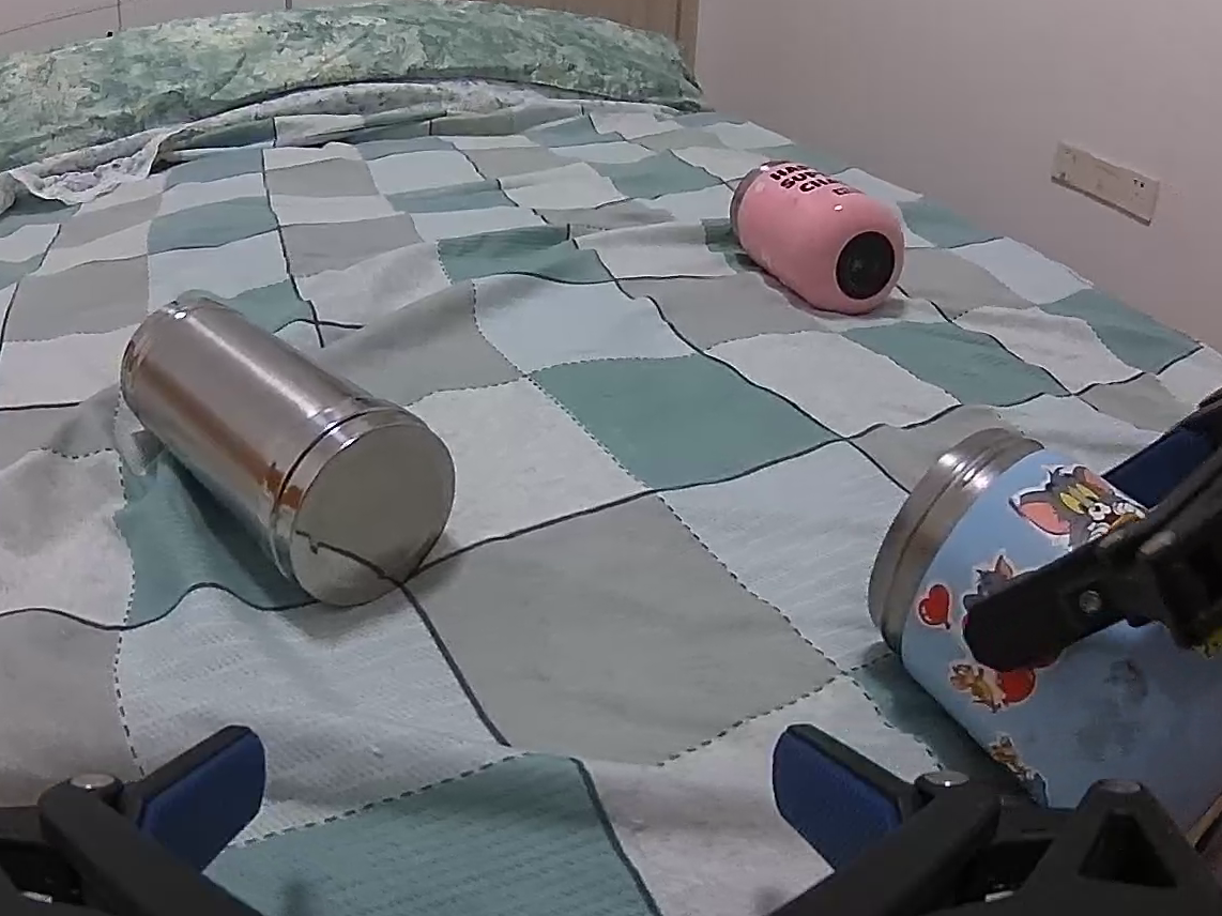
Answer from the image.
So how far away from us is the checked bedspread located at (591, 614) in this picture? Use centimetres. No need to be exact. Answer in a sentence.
From the viewpoint of this photo, the checked bedspread located at (591, 614) is 24 centimetres away.
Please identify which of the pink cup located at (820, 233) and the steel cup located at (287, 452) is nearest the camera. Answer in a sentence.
Between the pink cup located at (820, 233) and the steel cup located at (287, 452), the lens is nearest to the steel cup.
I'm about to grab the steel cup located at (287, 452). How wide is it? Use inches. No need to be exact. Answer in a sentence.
For the steel cup located at (287, 452), the width is 2 inches.
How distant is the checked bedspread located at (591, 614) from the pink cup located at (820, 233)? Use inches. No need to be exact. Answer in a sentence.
distance from the pink cup located at (820, 233) to the checked bedspread located at (591, 614) is roughly 12 inches
